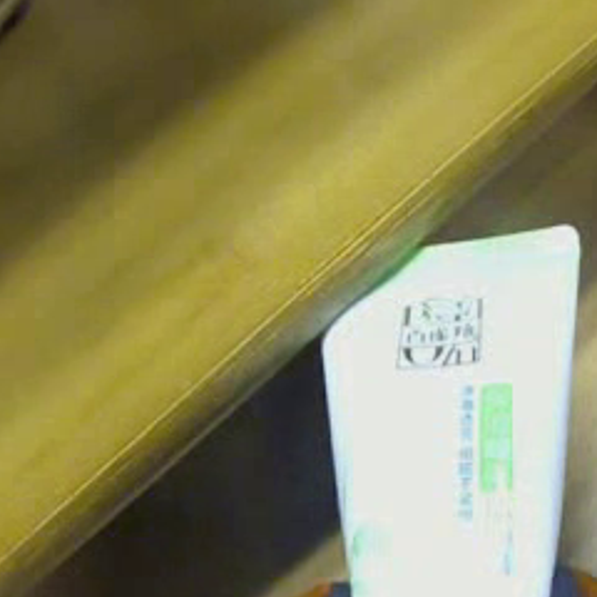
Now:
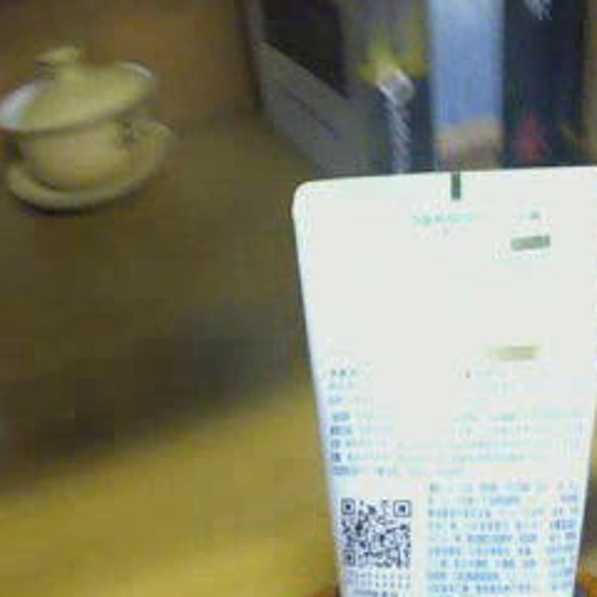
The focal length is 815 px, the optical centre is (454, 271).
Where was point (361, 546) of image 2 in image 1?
moved
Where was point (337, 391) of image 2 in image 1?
moved
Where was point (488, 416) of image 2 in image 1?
moved
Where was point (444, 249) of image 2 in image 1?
moved
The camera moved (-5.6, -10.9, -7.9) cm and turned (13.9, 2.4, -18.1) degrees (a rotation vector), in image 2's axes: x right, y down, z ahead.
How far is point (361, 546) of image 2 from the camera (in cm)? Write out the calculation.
Same point in image 1: it moved, so can't triangulate
Depth: about 10.5 cm
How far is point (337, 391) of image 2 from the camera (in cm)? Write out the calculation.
Same point in image 1: it moved, so can't triangulate
Depth: about 10.0 cm
